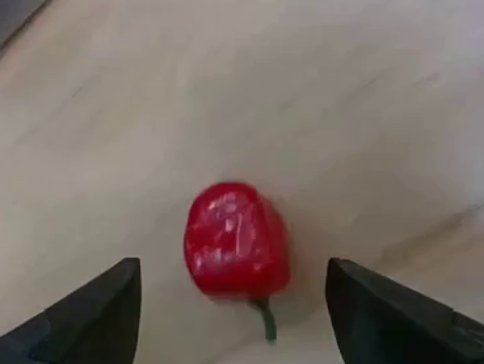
### How distant is the small red pepper from the gripper fingertips?
1.1 centimetres.

